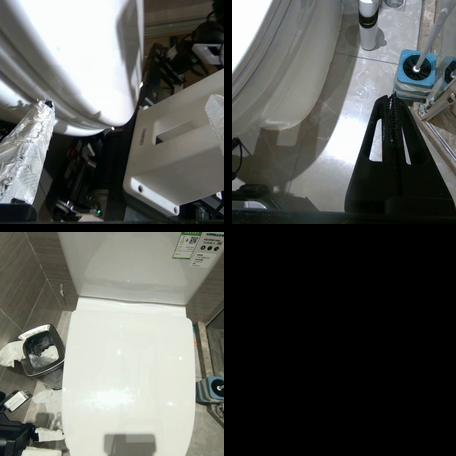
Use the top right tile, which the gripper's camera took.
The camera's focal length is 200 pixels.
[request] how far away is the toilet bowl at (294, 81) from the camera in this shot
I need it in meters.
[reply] 0.504 m
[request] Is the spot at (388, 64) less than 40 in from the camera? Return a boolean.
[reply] True
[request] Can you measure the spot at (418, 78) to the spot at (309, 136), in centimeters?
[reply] 38.9 cm
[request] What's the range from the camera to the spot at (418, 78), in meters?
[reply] 0.513 m
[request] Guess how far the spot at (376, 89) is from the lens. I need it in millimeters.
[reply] 684 mm
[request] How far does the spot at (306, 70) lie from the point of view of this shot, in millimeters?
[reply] 556 mm
